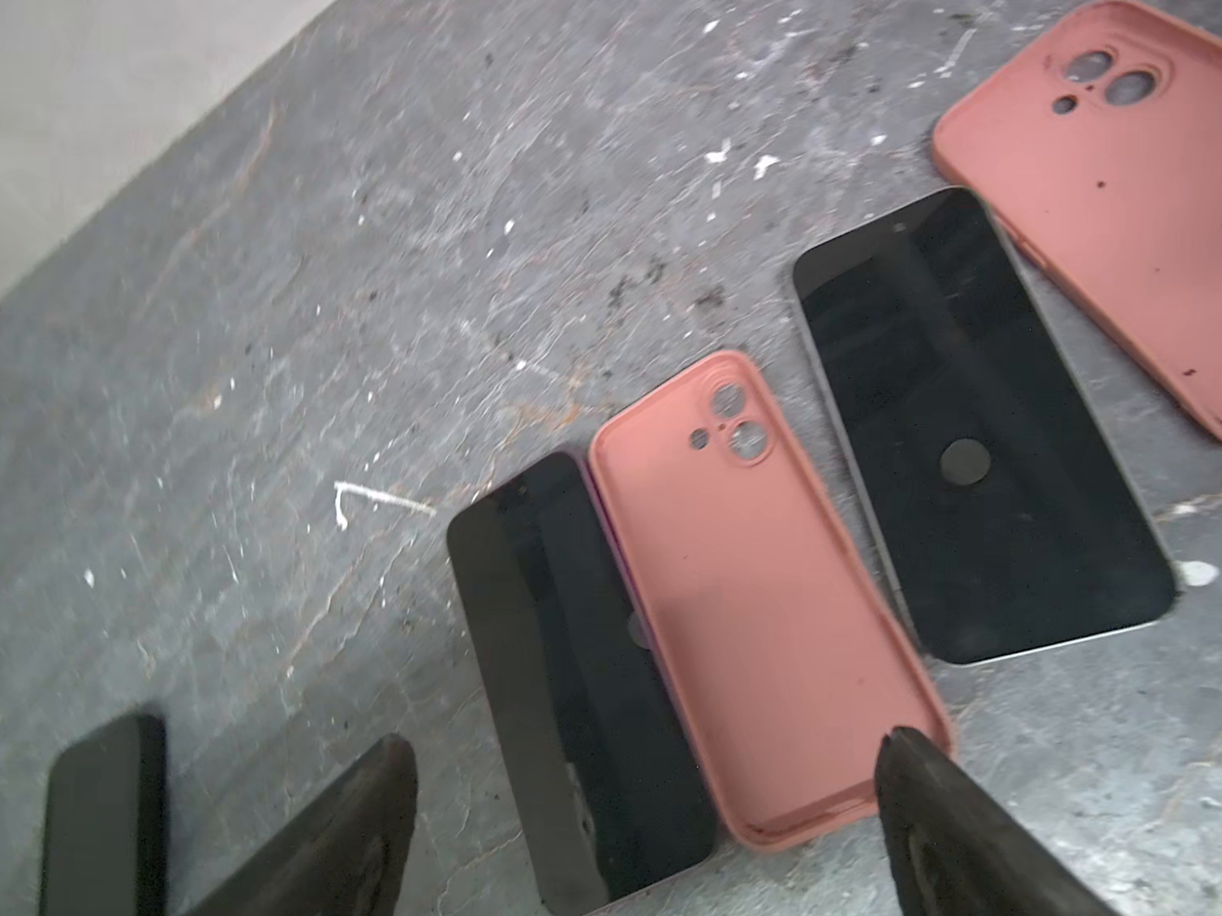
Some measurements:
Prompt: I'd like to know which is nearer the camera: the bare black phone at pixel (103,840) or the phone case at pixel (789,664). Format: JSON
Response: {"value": "phone case"}

